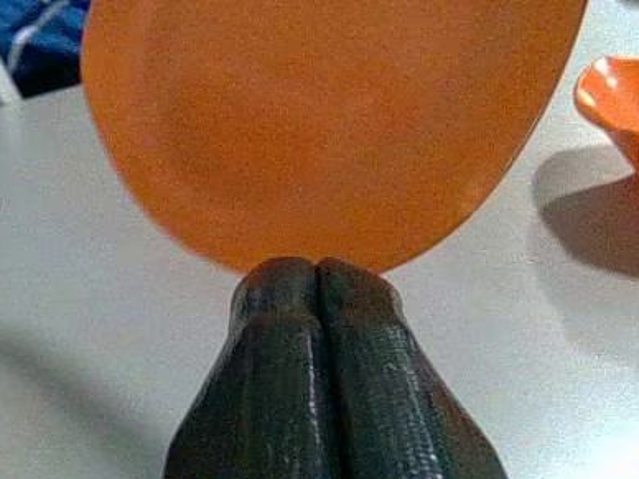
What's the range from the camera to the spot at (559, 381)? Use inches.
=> The depth of the spot at (559, 381) is 12 in.
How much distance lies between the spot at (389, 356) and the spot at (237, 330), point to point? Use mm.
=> A straight line from the spot at (389, 356) to the spot at (237, 330) would be 17 mm long.
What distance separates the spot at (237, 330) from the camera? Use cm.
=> In this image, the depth of the spot at (237, 330) is roughly 8 cm.
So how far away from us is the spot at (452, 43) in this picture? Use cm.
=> The z-distance from the camera to the spot at (452, 43) is 23 cm.
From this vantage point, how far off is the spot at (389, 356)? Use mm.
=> The spot at (389, 356) lies at roughly 71 mm from the camera.
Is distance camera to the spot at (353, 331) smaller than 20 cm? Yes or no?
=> Yes.
